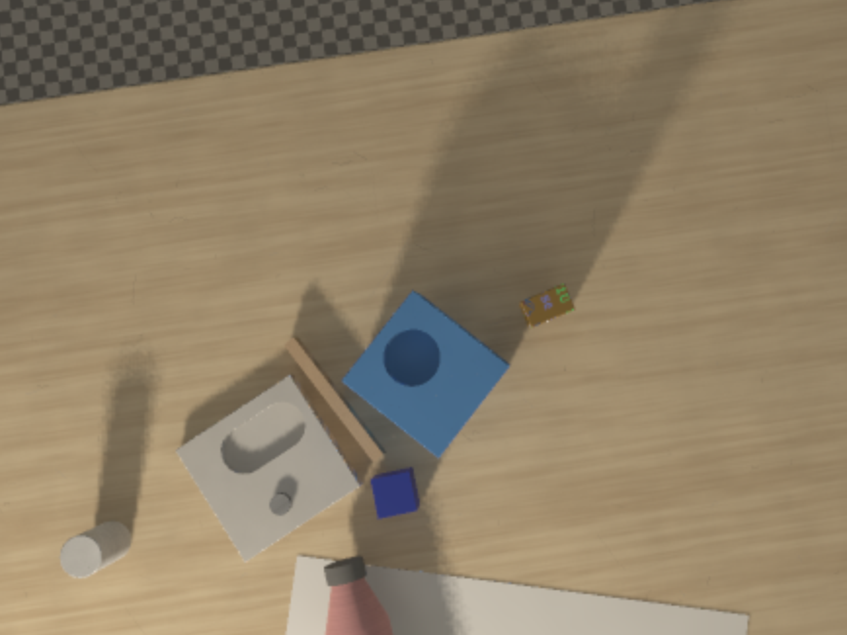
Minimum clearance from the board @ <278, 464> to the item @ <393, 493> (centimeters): 1
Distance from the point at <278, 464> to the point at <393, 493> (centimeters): 9
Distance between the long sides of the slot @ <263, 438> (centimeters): 4
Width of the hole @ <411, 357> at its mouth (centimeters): 4
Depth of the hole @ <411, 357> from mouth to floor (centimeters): 2
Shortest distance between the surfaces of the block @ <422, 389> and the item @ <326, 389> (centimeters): 2
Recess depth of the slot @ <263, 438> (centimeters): 1
